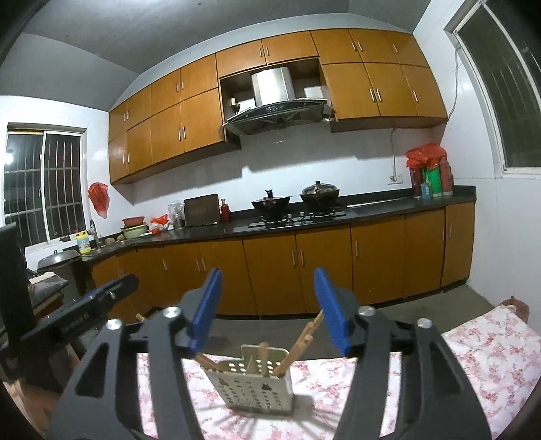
quick check: the spot at (351, 354) or the spot at (398, 165) closer to cam?
Answer:
The spot at (351, 354)
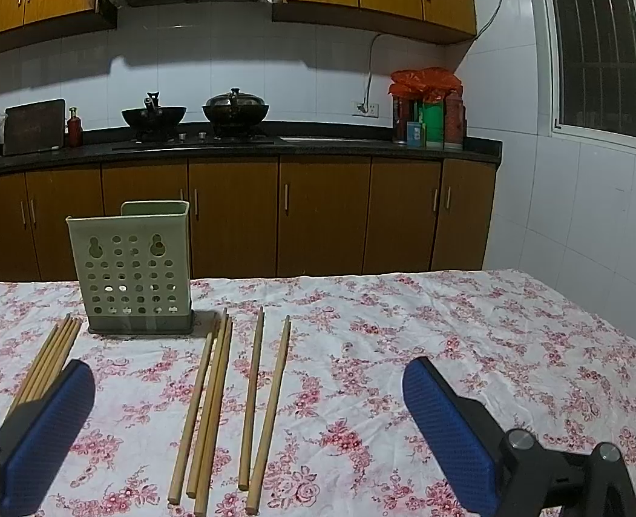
quick check: the spot at (280, 126) or the spot at (292, 426) closer to cam?
Answer:
The spot at (292, 426)
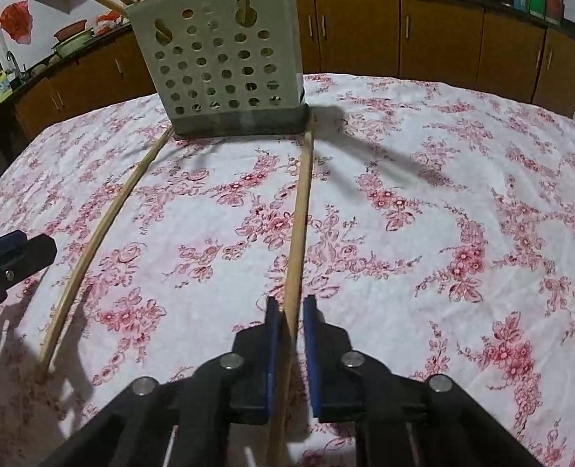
quick check: the spot at (164, 164) or the holder at pixel (222, 57) closer to cam?
Answer:
The holder at pixel (222, 57)
